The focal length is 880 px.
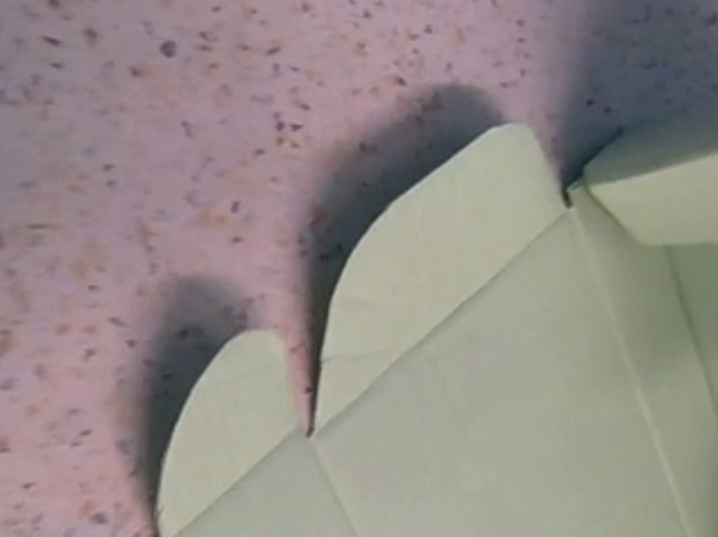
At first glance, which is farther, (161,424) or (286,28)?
(286,28)

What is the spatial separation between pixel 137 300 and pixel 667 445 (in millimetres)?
171

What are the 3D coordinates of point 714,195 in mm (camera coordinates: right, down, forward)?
(82, -17, 218)

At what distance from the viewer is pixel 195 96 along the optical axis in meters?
0.164

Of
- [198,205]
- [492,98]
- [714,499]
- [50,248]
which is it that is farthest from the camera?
[714,499]

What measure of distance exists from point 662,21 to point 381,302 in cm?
14.6

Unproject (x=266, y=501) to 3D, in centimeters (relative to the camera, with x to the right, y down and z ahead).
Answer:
(-1.8, 4.6, 17.0)

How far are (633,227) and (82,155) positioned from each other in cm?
15.1

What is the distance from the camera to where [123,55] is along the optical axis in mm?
154

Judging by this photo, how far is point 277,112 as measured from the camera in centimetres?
17.7

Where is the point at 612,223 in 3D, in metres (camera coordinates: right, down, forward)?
(0.067, -0.012, 0.247)

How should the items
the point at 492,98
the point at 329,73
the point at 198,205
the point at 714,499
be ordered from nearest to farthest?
the point at 198,205, the point at 329,73, the point at 492,98, the point at 714,499

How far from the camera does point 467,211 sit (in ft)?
0.682

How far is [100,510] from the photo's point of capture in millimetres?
147

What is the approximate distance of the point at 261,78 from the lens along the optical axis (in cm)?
17.4

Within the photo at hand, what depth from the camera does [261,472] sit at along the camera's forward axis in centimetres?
16.9

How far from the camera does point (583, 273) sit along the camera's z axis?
9.51 inches

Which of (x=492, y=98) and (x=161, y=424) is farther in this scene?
(x=492, y=98)

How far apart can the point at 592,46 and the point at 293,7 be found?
0.105 meters

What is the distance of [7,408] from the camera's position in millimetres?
137

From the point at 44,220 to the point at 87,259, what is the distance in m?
0.010

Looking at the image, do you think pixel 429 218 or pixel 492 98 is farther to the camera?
pixel 492 98

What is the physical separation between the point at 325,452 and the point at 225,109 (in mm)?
71
